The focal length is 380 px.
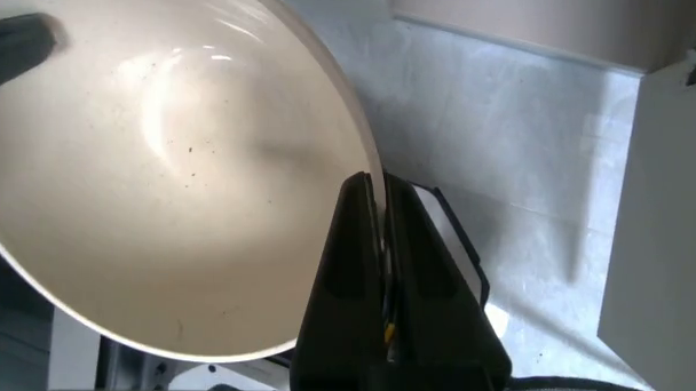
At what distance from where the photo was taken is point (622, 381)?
675 millimetres

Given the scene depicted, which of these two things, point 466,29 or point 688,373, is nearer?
point 688,373

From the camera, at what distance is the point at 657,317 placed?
0.44 metres

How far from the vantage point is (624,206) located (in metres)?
0.55

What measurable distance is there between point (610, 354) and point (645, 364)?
26.3 centimetres

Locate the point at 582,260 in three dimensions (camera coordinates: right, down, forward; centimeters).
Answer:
(42.3, 11.7, 67.0)

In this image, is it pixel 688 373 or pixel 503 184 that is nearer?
pixel 688 373

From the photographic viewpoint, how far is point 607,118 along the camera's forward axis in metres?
0.65

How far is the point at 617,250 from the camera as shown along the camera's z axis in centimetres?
55.0

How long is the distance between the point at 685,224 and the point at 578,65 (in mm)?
351

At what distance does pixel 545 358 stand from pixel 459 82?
0.55m

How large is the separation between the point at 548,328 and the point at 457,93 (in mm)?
475

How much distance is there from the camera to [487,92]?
683 millimetres

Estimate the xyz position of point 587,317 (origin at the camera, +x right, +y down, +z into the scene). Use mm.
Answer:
(438, 223, 676)

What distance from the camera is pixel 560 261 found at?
0.68 meters

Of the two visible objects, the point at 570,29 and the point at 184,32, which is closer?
the point at 184,32

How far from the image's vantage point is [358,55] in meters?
0.71
